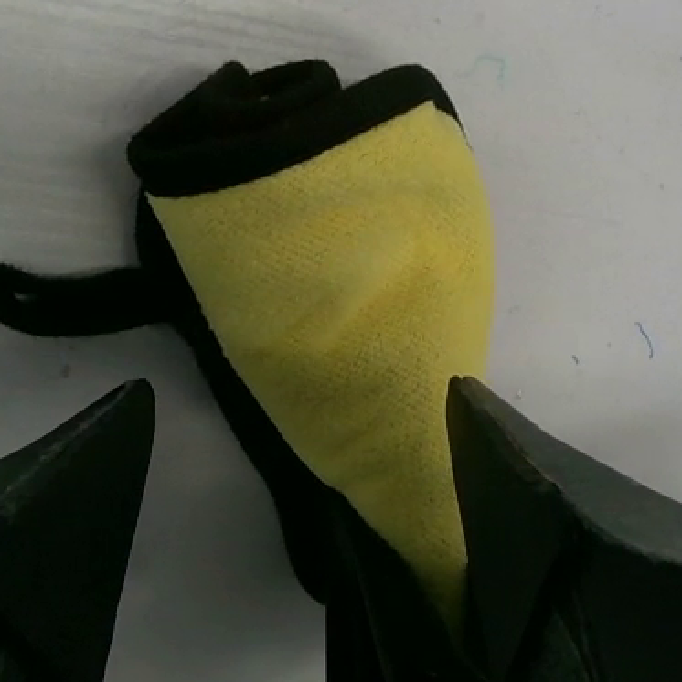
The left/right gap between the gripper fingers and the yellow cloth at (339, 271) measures 0.8 cm right.
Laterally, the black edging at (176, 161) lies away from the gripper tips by 2.5 cm left.
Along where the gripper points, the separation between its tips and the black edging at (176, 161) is 3.2 cm.
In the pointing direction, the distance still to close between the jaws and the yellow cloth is 2.3 cm.
